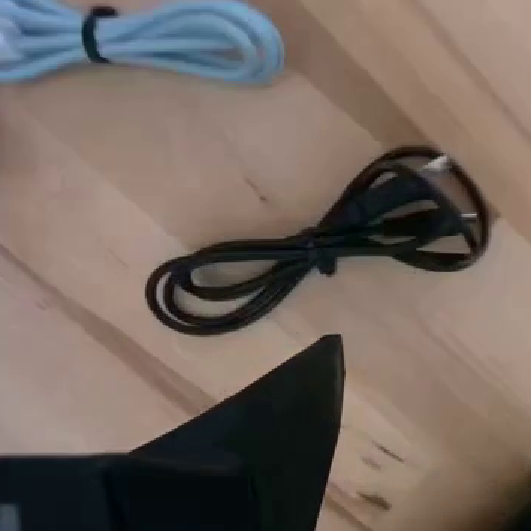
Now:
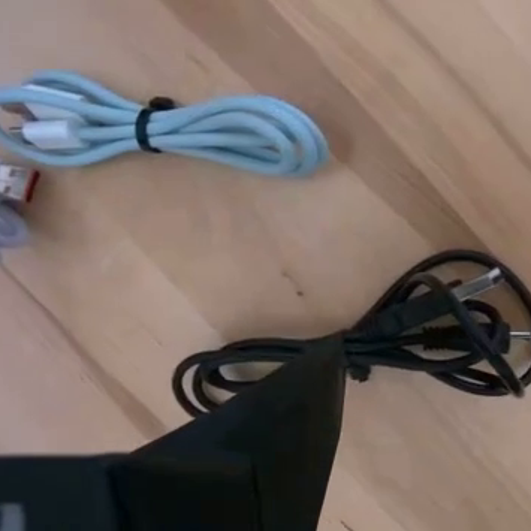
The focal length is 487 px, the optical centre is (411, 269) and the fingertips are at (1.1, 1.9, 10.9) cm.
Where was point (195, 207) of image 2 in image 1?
[149, 121]
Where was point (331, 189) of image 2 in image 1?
[286, 95]
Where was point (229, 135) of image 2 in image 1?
[191, 40]
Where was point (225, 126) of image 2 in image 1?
[186, 30]
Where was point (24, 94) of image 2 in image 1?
out of view
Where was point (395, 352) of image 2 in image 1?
[360, 241]
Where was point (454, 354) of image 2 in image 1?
[407, 238]
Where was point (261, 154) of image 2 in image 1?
[217, 62]
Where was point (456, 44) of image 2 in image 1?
out of view
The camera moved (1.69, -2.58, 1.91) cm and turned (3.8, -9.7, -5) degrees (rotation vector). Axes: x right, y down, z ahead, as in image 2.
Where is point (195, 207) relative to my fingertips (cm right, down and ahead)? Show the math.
In image 1: (149, 121)
Lens distortion: small
With the camera's turn undone = (149, 121) rotated by (-3.8, 9.7, 5) degrees = (262, 148)
Disparity in x = 262 - 195 = 67 px
Pixels from centre = 262 - 411 = -149 px
Depth = (focal length × move right - pixels from centre × move ahead) / disparity = (487 × 1.69 - (-149) × 1.91) / 67 = (823.03 - (-284.59)) / 67 = 1107.62 / 67 = 16.5 cm
Right of the camera = (x - centre x) × depth / focal length = (195 - 411) × 16.5 / 487 = -7.3 cm
Down from the camera = (y - centre y) × depth / focal length = (207 - 269) × 16.5 / 487 = -2.1 cm
Offset = (right, down, depth) - fingertips = (-7.3, -2.1, 16.5) - (1.1, 1.9, 10.9) = (-8.4, -4.0, 5.6) cm
Between the fingers? no
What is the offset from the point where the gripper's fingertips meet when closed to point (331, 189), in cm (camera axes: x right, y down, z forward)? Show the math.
In image 1: (286, 95)
Lens distortion: small
With the camera's turn undone = (286, 95) rotated by (-3.8, 9.7, 5) degrees = (386, 128)
Disparity in y = 128 - 189 = -61 px
Pixels from centre = 128 - 269 = -141 px
Depth = (focal length × move down - pixels from centre × move ahead) / disparity = (487 × (-2.58) - (-141) × 1.91) / (-61) = (-1256.46 - (-269.31)) / (-61) = -987.15 / (-61) = 16.2 cm
Right of the camera = (x - centre x) × depth / focal length = (331 - 411) × 16.2 / 487 = -2.7 cm
Down from the camera = (y - centre y) × depth / focal length = (189 - 269) × 16.2 / 487 = -2.7 cm
Offset = (right, down, depth) - fingertips = (-2.7, -2.7, 16.2) - (1.1, 1.9, 10.9) = (-3.8, -4.6, 5.3) cm
Between the fingers? no
